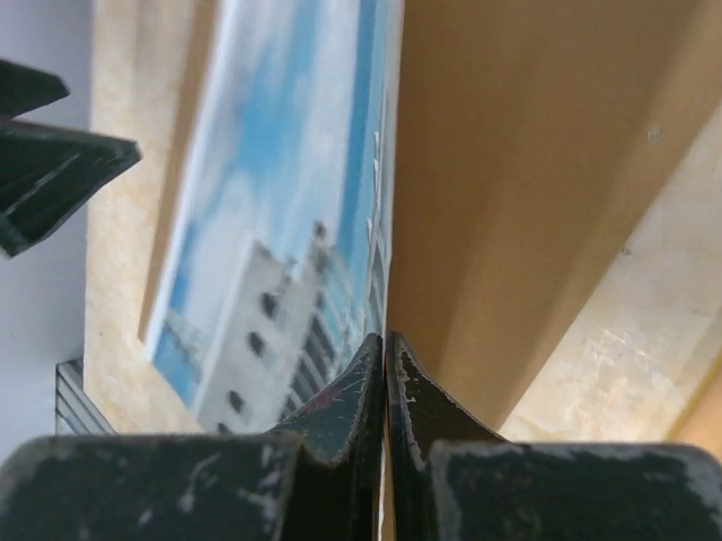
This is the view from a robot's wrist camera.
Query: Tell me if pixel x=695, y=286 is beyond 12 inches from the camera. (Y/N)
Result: N
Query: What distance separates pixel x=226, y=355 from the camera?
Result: 0.372 meters
